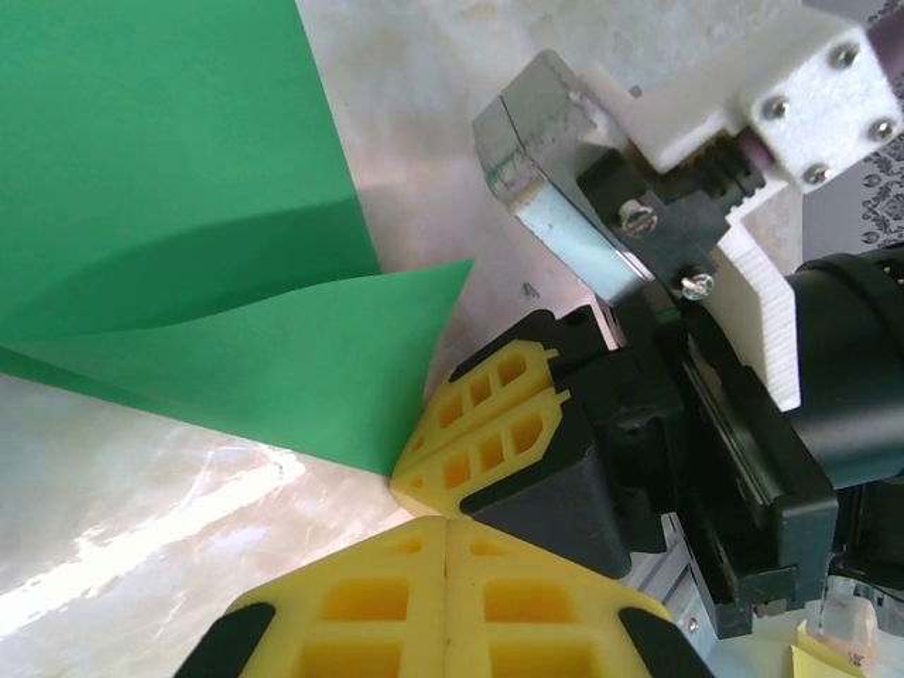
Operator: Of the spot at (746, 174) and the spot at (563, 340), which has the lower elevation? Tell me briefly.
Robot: The one that's lower is the spot at (563, 340).
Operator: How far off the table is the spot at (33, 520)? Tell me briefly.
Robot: Relative to the table, the height of the spot at (33, 520) is 0.0 cm.
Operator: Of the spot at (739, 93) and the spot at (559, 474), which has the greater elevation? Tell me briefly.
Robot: The one that's higher is the spot at (739, 93).
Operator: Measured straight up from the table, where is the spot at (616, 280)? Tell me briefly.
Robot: Measured up from the table, the spot at (616, 280) is at 7.9 cm.
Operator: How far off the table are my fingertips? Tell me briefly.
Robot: To bring its tips level with the table, the hand must descend 6.5 cm.
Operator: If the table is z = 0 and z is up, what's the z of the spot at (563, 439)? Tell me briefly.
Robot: The spot at (563, 439) is 6.2 cm above the table.
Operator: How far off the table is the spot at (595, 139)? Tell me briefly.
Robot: The spot at (595, 139) is 8.3 cm above the table.
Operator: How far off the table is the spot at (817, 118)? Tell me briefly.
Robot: Measured up from the table, the spot at (817, 118) is at 11.0 cm.
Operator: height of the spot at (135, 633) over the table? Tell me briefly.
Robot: Measured up from the table, the spot at (135, 633) is at 0.0 cm.
